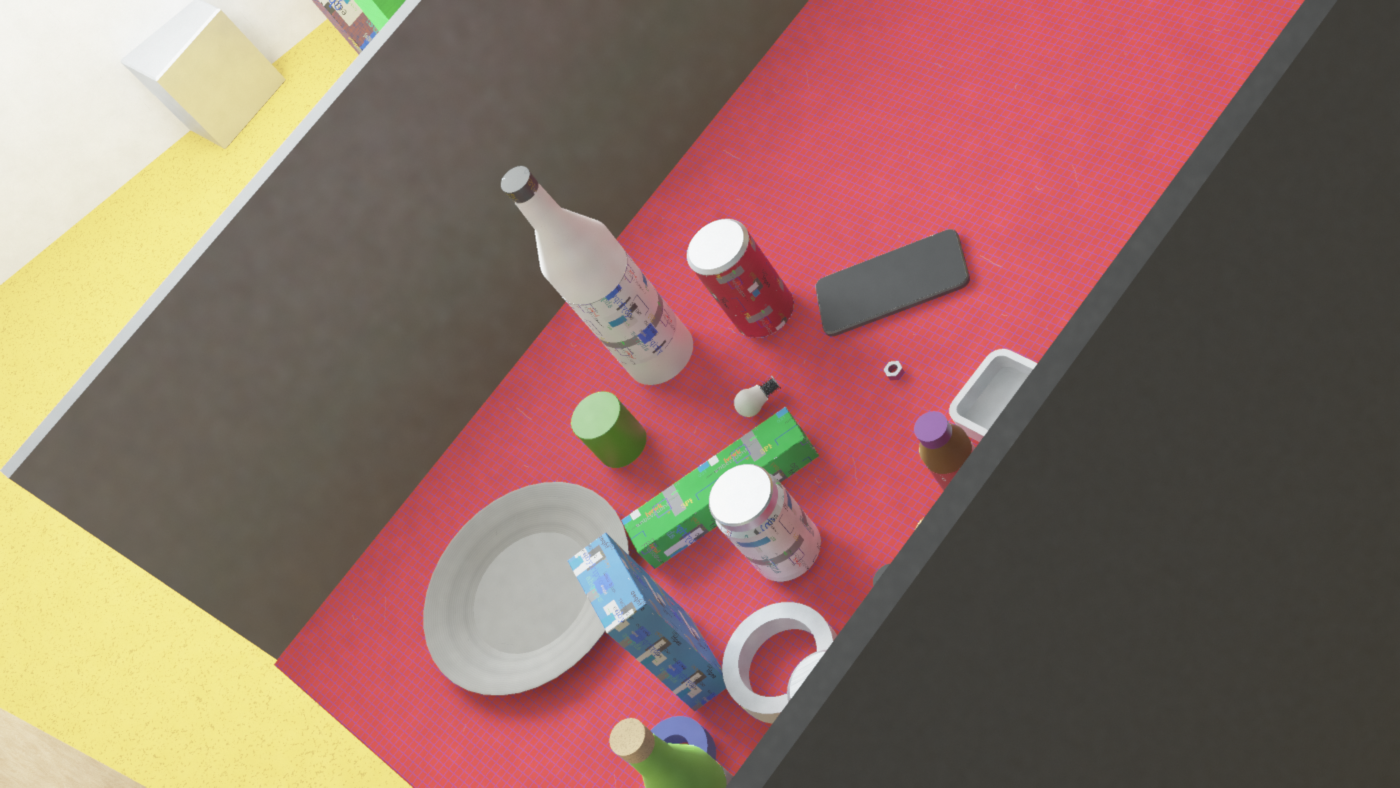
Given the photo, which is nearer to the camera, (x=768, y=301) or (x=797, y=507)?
(x=797, y=507)

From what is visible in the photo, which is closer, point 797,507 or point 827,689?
point 827,689

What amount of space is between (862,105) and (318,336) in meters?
0.650

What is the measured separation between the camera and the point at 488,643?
5.835ft

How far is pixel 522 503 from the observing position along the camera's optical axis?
1841mm

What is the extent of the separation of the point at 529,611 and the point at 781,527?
12.19 inches

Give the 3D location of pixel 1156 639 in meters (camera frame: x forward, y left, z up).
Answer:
(1.328, -0.334, -0.180)

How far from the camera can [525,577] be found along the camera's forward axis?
70.96 inches

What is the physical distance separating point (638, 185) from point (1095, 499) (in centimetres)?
118.0

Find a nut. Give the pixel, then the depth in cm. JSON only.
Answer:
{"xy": [891, 368], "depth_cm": 174.2}

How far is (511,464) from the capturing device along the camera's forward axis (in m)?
1.897

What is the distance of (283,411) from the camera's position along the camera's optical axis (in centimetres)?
201.9

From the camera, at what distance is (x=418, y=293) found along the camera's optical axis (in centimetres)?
208.9

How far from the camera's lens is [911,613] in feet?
3.544

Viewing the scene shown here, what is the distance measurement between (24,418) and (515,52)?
6.312ft

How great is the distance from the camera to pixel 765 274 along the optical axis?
178.2cm

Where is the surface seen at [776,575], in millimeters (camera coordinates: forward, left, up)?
(1656, -70, -166)

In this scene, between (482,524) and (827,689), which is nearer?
(827,689)

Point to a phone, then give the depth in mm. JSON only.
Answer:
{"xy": [892, 282], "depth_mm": 1791}
